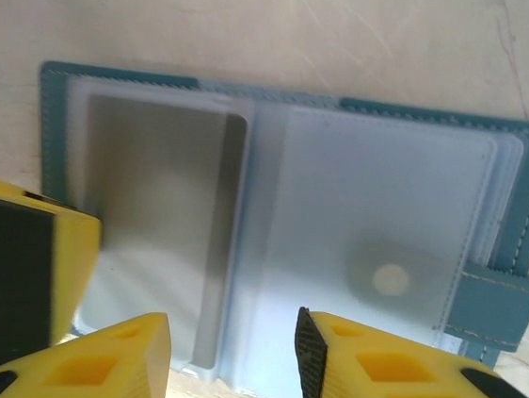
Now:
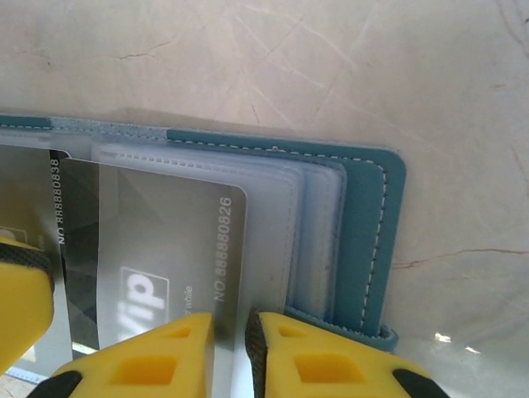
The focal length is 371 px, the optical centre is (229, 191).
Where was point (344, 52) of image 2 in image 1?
[384, 40]
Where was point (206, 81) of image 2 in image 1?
[264, 45]
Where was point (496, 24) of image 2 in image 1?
[494, 38]
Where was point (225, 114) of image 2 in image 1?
[275, 75]
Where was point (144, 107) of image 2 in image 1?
[200, 60]
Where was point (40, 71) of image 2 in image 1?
[96, 11]
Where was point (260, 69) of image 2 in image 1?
[313, 42]
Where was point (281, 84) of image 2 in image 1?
[329, 57]
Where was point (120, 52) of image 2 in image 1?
[185, 7]
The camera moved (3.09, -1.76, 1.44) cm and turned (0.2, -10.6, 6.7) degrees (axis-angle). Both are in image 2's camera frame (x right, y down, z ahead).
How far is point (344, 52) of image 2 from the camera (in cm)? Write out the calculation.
Match in image 1: (384, 40)
Lens distortion: small
Corrected for the turn = (384, 40) rotated by (-0.2, 10.6, -6.7) degrees = (450, 4)
Disparity in x = 450 − 344 = 106 px
Pixels from centre = 450 − 229 = 221 px
Depth = (focal length × move right − pixels from centre × move ahead) ÷ disparity = (371 × 3.09 − 221 × 1.44) ÷ 106 = (1146.39 − 318.24) ÷ 106 = 828.15 ÷ 106 = 7.8 cm
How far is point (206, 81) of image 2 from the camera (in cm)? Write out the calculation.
Match in image 1: (264, 45)
Lens distortion: small
Corrected for the turn = (264, 45) rotated by (-0.2, 10.6, -6.7) degrees = (317, 35)
Disparity in x = 317 − 206 = 111 px
Pixels from centre = 317 − 229 = 88 px
Depth = (focal length × move right − pixels from centre × move ahead) ÷ disparity = (371 × 3.09 − 88 × 1.44) ÷ 111 = (1146.39 − 126.72) ÷ 111 = 1019.67 ÷ 111 = 9.2 cm
